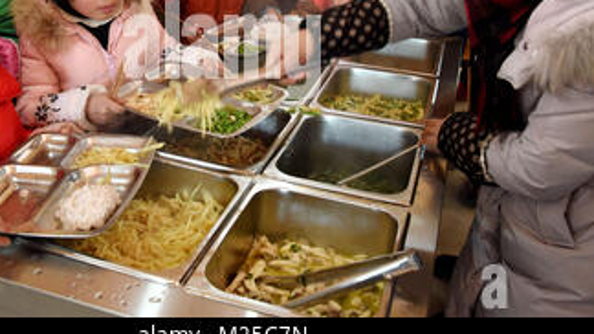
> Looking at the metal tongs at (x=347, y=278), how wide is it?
It's about 35 millimeters across.
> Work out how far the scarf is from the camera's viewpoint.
It's 1157 millimeters away.
